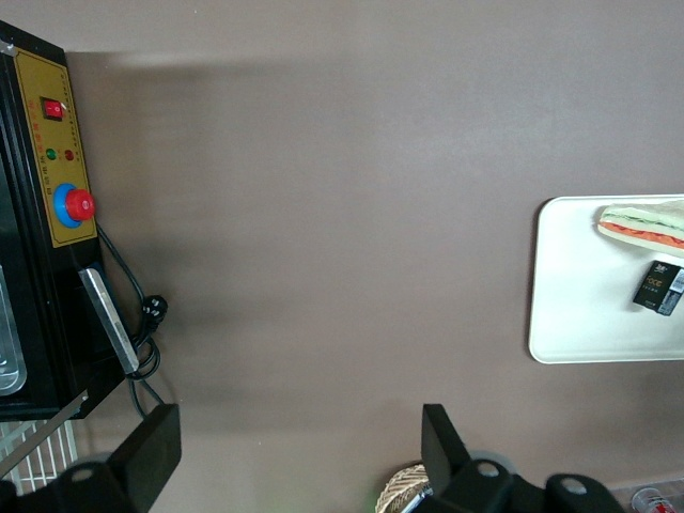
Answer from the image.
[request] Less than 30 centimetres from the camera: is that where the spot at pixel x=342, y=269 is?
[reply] no
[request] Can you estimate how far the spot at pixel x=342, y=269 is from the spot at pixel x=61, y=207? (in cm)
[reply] about 36.7 centimetres
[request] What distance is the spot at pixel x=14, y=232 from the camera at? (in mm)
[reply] about 452 millimetres
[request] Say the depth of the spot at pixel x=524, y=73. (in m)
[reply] about 0.556 metres
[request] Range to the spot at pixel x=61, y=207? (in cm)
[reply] about 50.0 centimetres
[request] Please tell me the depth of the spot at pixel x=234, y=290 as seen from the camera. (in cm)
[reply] about 61.7 centimetres
